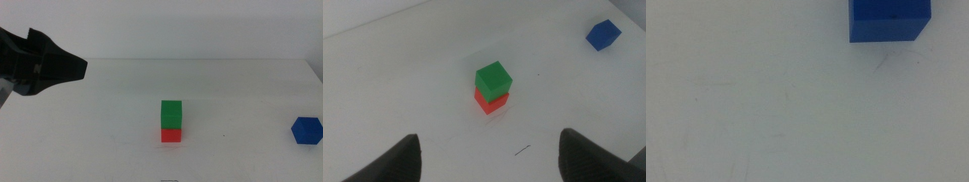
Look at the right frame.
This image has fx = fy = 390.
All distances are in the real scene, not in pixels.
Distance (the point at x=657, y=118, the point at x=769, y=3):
12.6 cm
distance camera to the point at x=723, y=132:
29.5 cm
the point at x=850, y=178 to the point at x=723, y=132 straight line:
10.3 cm
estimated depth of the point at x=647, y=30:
31.4 cm
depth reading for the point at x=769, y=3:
31.3 cm
